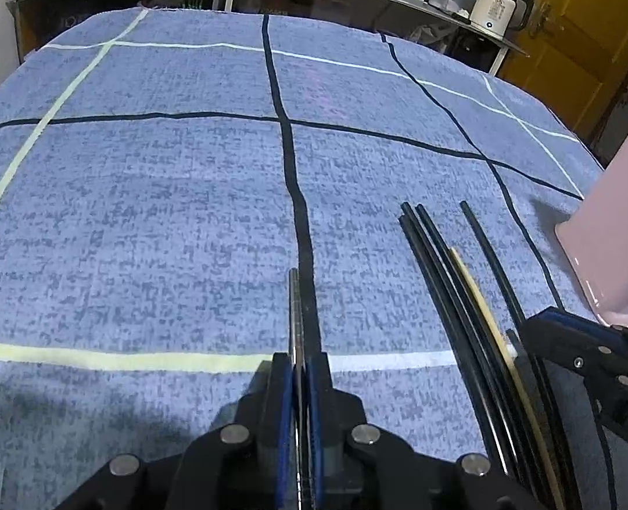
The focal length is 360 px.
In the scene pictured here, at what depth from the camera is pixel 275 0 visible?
44.44 inches

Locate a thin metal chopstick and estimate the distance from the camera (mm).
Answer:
(295, 308), 141 mm

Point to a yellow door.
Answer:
(587, 0)

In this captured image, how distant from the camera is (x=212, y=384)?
4.46 inches

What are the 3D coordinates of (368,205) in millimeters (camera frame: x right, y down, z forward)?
(29, -27, 192)

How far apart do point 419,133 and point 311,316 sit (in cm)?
18.9

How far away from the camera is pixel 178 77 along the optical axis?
0.781ft

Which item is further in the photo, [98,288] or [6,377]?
[98,288]

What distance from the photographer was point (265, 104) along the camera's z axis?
0.234 meters

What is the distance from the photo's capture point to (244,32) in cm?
33.6

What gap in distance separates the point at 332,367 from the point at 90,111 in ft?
0.708

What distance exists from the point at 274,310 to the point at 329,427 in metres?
0.064

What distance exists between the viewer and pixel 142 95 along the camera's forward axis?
0.212 metres

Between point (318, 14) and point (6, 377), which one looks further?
point (318, 14)

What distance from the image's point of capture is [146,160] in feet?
0.562

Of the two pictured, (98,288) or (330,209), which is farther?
(330,209)

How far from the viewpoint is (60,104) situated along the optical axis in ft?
0.620

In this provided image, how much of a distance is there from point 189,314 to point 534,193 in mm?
284

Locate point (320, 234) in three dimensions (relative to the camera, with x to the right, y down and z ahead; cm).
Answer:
(0.3, -1.0, 16.9)
